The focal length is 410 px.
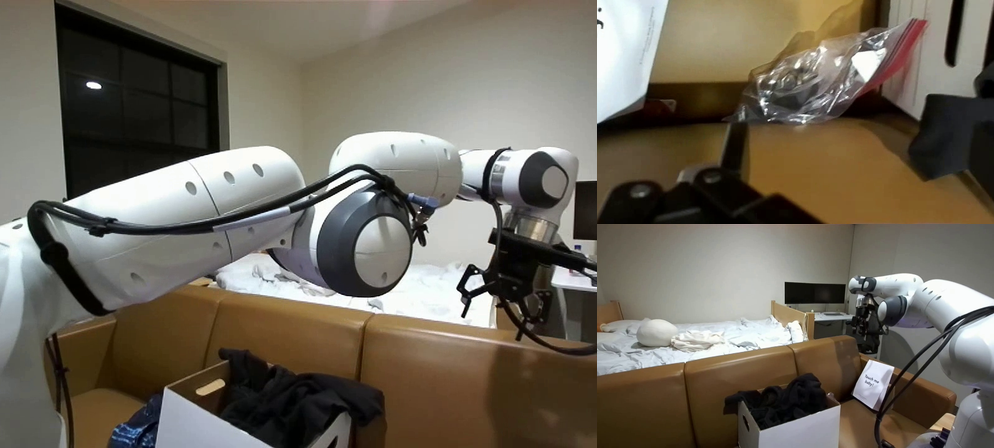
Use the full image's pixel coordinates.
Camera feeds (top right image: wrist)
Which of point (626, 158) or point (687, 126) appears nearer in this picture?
point (626, 158)

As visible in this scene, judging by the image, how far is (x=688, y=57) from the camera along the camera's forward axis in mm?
612

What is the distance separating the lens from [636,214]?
0.099m

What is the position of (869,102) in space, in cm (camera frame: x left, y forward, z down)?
(-13.4, 74.7, -1.8)

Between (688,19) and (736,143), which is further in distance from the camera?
(688,19)

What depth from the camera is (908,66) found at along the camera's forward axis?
2.199ft

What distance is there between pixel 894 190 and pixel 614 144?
1.202 ft

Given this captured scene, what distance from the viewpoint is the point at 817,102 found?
61.4 centimetres

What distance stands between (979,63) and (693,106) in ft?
1.333

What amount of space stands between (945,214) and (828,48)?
289 millimetres

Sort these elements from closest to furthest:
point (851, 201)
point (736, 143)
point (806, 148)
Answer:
1. point (736, 143)
2. point (851, 201)
3. point (806, 148)

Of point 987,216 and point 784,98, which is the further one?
point 784,98

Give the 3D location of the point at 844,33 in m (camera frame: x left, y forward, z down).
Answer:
(-0.083, 0.692, -0.134)

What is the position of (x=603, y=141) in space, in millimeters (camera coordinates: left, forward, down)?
(260, 550, 40)

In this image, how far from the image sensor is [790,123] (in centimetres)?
62.3

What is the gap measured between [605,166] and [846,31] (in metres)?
0.425

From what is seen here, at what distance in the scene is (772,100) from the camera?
0.621 m

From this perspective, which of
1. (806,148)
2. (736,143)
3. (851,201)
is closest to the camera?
(736,143)

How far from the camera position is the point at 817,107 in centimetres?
61.5

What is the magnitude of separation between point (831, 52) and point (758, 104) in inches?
5.41

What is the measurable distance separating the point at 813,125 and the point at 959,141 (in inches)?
8.48

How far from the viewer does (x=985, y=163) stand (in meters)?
0.152

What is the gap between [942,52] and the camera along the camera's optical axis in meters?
0.578
